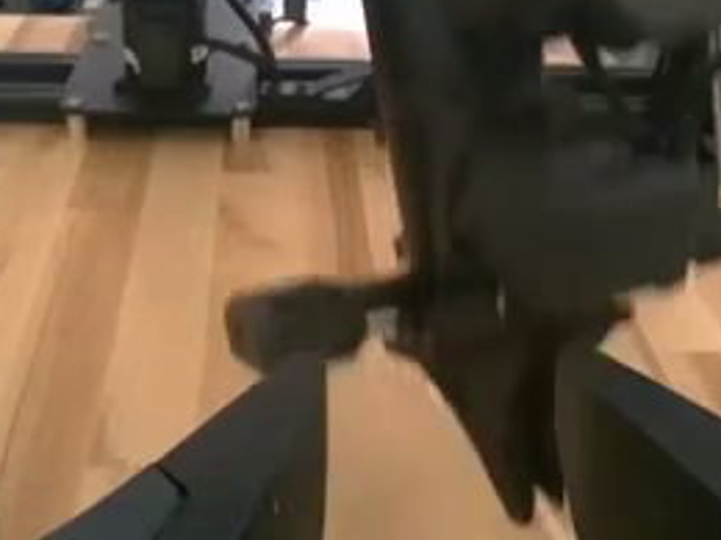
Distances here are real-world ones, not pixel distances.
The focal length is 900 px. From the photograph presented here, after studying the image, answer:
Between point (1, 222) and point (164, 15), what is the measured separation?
167 millimetres

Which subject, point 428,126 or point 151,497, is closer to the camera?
point 151,497

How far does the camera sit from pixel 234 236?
1.663 feet

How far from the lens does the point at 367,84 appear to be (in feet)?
2.01

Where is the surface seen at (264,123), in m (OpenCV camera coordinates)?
(-0.065, -0.100, 0.606)

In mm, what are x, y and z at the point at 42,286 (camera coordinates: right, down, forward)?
(-162, 8, 461)

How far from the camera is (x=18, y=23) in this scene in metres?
0.72

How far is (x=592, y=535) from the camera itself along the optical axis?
0.09m

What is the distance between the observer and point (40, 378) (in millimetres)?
410

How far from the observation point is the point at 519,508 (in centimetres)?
32.0

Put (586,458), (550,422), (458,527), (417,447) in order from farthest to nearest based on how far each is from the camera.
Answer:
(417,447)
(458,527)
(550,422)
(586,458)

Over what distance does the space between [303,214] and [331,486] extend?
0.650 feet

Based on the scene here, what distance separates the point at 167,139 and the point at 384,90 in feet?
1.10

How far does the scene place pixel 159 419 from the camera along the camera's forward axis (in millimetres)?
394

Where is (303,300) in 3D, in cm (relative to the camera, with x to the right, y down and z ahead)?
(-1.7, 0.9, 26.5)

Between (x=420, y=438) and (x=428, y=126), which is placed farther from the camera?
(x=420, y=438)

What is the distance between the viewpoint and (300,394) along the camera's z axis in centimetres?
9.2

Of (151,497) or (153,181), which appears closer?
(151,497)

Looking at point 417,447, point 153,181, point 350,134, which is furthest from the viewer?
point 350,134

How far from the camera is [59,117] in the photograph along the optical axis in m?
0.59

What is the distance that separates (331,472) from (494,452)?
8.9 cm

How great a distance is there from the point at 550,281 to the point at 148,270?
0.28 meters

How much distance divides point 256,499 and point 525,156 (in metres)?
0.20
